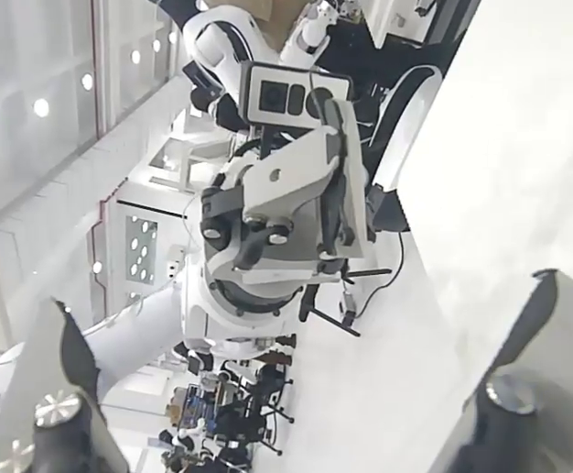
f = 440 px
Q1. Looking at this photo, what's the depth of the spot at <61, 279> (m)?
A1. 5.67 m

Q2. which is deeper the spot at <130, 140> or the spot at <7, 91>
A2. the spot at <130, 140>

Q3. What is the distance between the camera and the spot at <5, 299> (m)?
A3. 4.71 m

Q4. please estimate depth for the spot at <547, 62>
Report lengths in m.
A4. 0.34 m

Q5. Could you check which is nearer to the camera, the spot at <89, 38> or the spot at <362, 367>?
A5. the spot at <362, 367>

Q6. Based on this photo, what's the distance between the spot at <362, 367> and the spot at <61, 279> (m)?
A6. 4.72 m

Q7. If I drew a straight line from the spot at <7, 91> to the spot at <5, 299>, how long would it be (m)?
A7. 2.30 m

